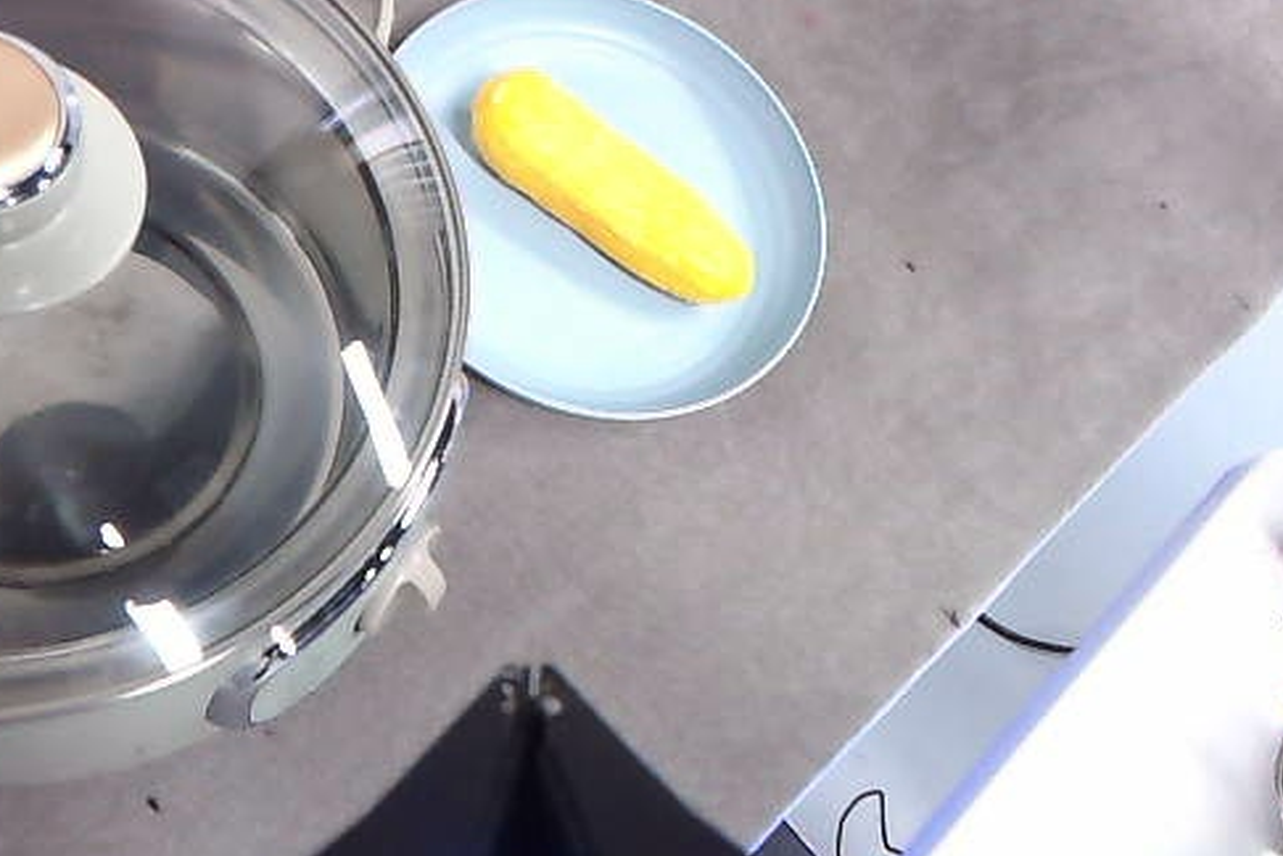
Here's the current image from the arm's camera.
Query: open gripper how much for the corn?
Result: 42 millimeters.
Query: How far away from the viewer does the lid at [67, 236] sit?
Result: 272 millimeters.
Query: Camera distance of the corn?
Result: 477 millimeters.
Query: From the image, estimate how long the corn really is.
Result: 135 millimeters.
